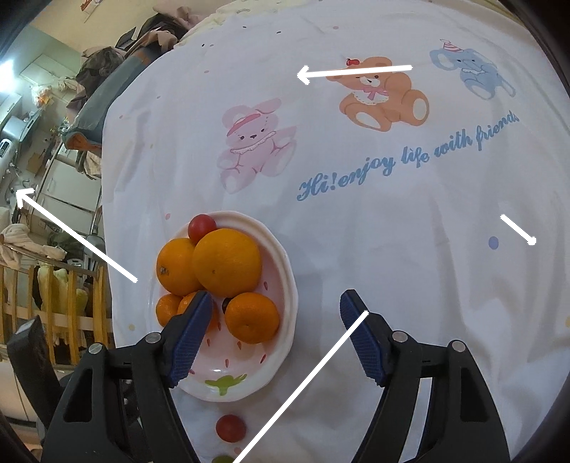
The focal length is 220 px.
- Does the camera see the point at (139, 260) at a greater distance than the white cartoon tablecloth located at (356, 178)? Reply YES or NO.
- YES
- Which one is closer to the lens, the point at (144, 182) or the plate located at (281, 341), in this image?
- the plate located at (281, 341)
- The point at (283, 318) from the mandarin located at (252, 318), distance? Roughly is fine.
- 3 cm
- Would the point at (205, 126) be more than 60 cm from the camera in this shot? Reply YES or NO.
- NO
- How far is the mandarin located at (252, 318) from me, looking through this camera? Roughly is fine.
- 16 cm
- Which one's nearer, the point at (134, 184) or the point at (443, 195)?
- the point at (443, 195)
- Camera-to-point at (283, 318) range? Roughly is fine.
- 17 cm
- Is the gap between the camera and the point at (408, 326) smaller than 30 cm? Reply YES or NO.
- YES
